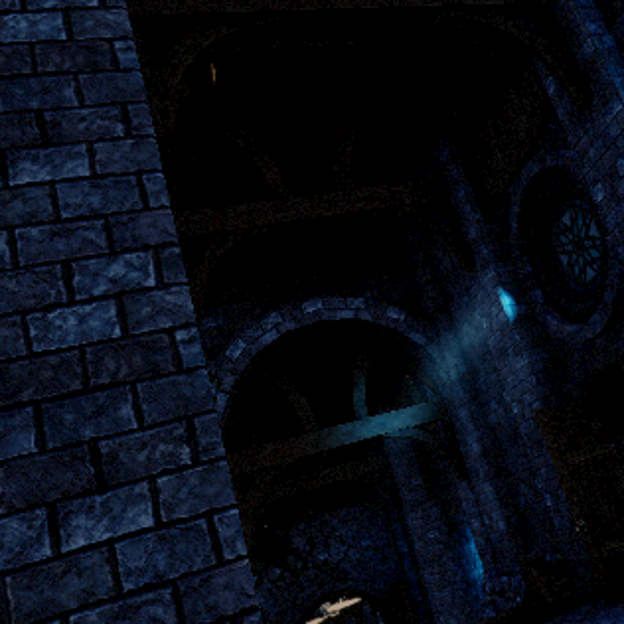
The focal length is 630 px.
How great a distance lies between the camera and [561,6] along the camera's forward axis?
6.68m

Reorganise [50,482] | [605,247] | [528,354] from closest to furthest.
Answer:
1. [50,482]
2. [605,247]
3. [528,354]

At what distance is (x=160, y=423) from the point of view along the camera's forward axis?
2525mm

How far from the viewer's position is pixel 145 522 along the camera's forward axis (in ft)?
7.81

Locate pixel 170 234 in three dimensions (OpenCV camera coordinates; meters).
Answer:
(-0.57, -0.32, 2.84)

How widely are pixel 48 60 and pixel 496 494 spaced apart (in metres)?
10.2

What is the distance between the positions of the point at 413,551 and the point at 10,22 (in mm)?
18203

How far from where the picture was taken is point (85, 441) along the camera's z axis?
2481mm

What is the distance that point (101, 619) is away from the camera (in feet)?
7.40

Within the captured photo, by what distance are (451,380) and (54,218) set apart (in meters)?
10.2

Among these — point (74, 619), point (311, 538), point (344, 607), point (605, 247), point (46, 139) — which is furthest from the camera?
point (344, 607)

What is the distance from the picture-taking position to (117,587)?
2293 mm

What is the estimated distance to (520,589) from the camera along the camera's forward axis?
33.9 feet

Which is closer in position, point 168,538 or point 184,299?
point 168,538

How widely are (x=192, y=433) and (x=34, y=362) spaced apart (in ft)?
2.09

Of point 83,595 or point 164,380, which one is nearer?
point 83,595

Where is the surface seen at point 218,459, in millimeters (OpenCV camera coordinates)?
(-332, 564, 2484)

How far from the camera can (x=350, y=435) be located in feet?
40.7

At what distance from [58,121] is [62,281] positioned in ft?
2.52

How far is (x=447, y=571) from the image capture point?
53.9 feet

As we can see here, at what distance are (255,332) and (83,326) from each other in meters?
9.48

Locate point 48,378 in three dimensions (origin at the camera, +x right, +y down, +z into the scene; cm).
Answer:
(-95, 25, 257)

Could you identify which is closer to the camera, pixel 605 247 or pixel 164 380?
pixel 164 380
